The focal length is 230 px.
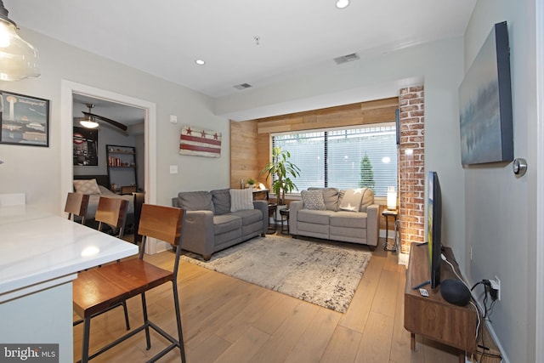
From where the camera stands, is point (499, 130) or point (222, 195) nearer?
point (499, 130)

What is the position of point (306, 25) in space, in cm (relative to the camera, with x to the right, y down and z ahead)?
(34, -153, 226)

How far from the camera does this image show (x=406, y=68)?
8.68 feet

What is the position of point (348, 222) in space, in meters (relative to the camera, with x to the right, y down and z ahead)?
(1.17, 0.62, 3.50)

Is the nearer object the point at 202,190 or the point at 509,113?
the point at 509,113

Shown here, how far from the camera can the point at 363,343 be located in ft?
5.18

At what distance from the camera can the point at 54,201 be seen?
2.48 metres

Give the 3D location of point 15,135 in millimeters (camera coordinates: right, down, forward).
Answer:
(-2483, -445, 2230)

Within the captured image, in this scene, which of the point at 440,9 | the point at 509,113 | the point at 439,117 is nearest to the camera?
the point at 509,113

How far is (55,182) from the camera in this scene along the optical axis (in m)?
2.49

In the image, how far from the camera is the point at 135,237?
373cm

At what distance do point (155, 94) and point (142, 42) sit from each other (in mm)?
926

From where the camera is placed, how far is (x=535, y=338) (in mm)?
991

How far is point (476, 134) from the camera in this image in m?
1.67

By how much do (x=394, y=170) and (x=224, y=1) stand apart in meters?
3.66

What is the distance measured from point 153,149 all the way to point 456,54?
3897mm

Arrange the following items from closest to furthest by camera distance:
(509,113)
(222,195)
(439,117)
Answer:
(509,113)
(439,117)
(222,195)

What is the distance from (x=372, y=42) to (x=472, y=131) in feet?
4.80

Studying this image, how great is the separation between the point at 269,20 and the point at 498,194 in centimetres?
229

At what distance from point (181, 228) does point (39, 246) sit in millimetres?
566

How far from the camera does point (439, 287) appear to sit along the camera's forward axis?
1443mm

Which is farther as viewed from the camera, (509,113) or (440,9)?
(440,9)

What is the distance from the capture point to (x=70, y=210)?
1893 millimetres
